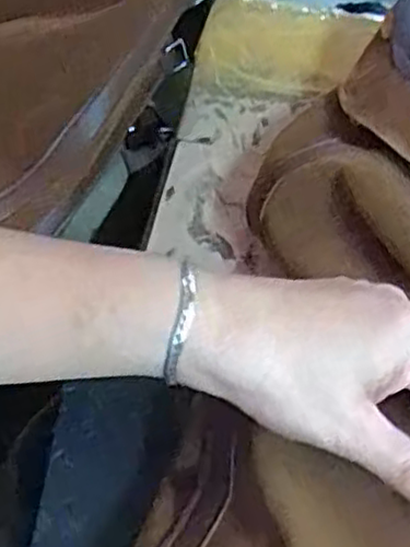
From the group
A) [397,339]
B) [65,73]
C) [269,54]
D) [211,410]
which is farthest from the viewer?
[269,54]

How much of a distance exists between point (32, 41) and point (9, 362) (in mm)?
271

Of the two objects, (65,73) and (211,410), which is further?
(65,73)

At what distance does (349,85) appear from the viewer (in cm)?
50.4

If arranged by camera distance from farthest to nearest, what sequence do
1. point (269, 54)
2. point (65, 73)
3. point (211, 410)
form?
point (269, 54)
point (65, 73)
point (211, 410)

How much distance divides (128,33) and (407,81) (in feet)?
0.602

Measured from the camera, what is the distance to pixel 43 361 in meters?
0.291

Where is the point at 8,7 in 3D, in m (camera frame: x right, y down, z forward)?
(-0.141, -0.190, 0.519)

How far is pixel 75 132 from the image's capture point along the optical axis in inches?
18.73

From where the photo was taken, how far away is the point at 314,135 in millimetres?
498

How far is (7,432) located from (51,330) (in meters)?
0.351

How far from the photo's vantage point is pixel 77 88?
49.0 cm

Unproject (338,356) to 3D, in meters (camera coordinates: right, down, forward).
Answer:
(0.049, 0.030, 0.285)

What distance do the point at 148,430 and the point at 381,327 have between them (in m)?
0.147

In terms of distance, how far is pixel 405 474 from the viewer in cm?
30.1

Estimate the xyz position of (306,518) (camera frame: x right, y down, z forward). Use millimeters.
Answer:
(41, 98, 321)

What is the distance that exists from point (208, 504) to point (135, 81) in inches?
10.89

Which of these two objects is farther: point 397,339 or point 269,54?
point 269,54

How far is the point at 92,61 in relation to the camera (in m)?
0.486

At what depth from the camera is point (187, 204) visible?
1.637 ft

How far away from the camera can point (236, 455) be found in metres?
0.348

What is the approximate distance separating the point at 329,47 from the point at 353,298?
332mm
